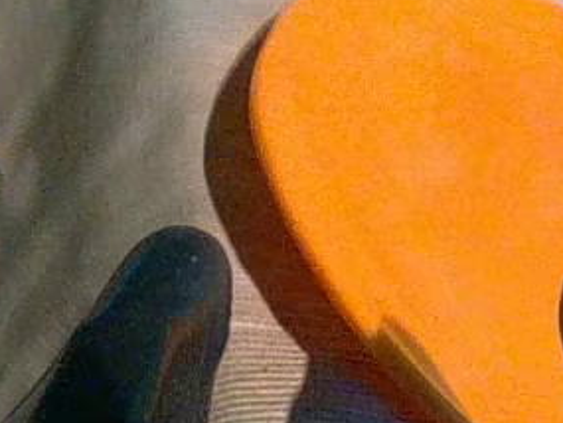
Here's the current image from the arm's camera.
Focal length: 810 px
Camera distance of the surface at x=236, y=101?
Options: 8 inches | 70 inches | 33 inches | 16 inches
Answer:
8 inches
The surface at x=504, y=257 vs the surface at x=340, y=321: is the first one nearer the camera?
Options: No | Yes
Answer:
No
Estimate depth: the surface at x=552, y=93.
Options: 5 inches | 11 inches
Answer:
11 inches
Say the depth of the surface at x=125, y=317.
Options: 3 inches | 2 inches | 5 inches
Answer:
3 inches
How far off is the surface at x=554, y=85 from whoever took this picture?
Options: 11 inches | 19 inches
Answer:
11 inches
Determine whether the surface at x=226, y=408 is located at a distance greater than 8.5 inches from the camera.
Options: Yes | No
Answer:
No
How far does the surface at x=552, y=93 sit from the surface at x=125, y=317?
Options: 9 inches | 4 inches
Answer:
9 inches
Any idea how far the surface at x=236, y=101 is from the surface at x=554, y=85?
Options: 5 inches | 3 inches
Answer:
5 inches
